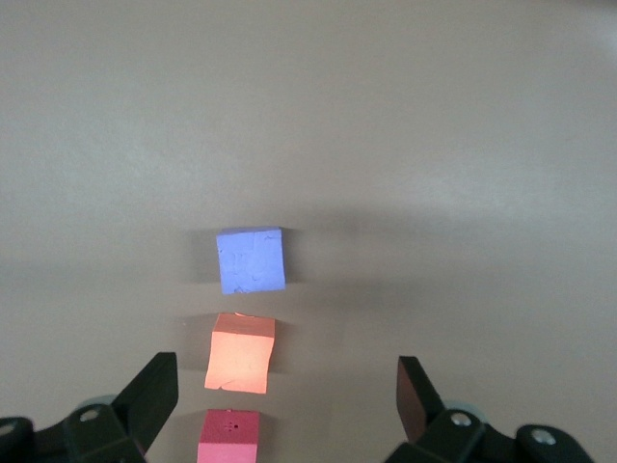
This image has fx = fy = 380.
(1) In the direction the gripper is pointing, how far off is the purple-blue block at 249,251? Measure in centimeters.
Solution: around 20.0 cm
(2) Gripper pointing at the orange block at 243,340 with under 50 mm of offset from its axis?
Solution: no
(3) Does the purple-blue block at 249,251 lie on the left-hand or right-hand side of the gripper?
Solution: left
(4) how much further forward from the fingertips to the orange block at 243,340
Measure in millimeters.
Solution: around 201 mm
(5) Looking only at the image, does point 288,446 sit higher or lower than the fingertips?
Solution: lower
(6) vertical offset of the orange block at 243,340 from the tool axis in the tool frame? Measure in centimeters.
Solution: 5.9 cm down
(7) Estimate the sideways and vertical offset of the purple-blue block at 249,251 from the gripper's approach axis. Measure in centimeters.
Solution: 5.0 cm left / 3.0 cm up
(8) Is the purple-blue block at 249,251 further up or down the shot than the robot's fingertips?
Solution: up
